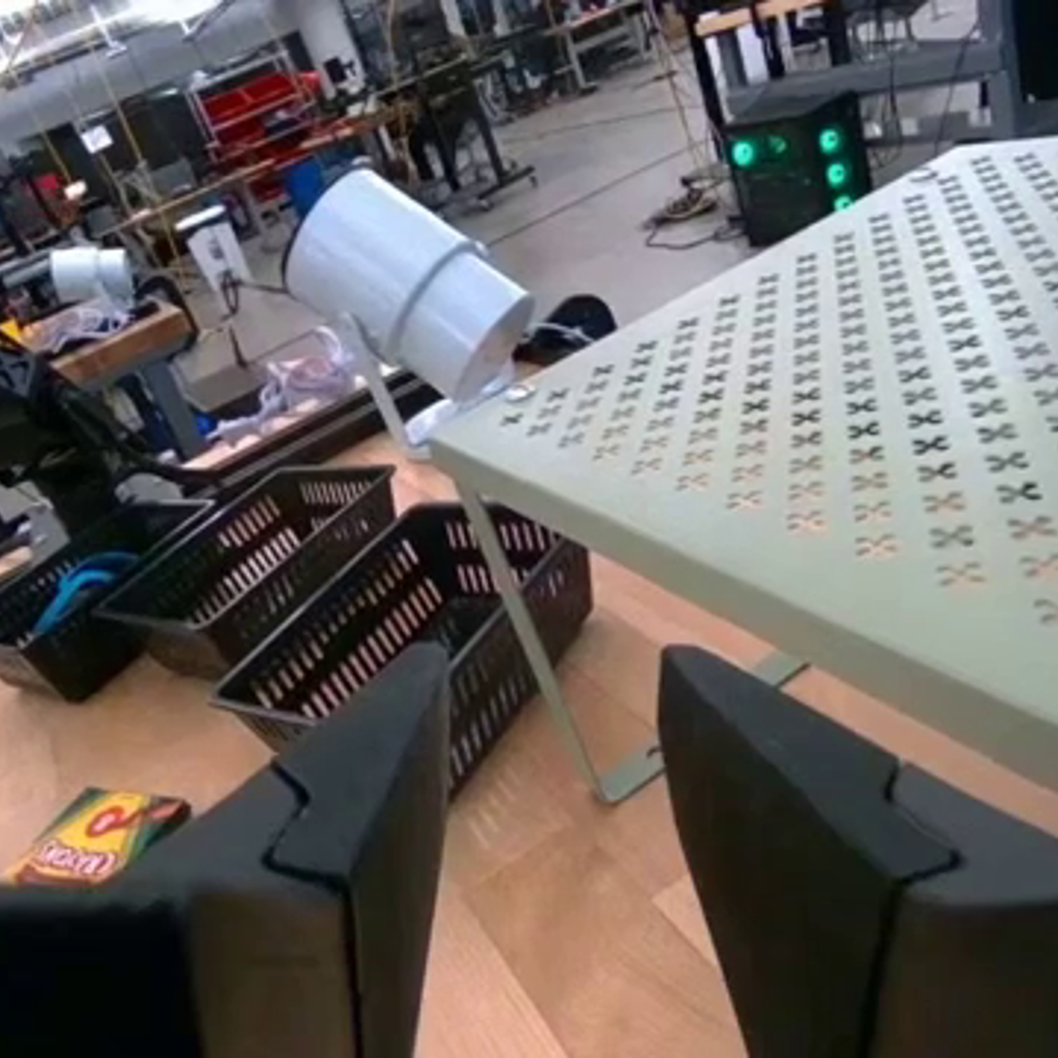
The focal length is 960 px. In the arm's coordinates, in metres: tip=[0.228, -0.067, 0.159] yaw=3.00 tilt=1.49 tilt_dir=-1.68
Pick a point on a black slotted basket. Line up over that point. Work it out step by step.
Black slotted basket: at (409, 598)
Going straight down, the gripper lands at: (641, 869)
Gap right in the picture ≈ -0.103 m
Gap up in the picture ≈ 0.328 m
Picture right, in the arm's axes = (cos(yaw), sin(yaw)) = (cos(3.00), sin(3.00)) = (-0.990, 0.141)
Picture up, in the arm's axes = (-sin(yaw), cos(yaw)) = (-0.141, -0.990)
Move = gap right × picture right + gap up × picture up = -0.103 × (-0.990, 0.141) + 0.328 × (-0.141, -0.990) = (0.056, -0.339) m
Target = tip + move = (0.228, -0.067) + (0.056, -0.339) = (0.284, -0.406) m
Length of the move = √(0.056² + (-0.339)²) = 0.344 m
Lined up already (within 0.02 m)? 0.344 ≥ 0.02, so no
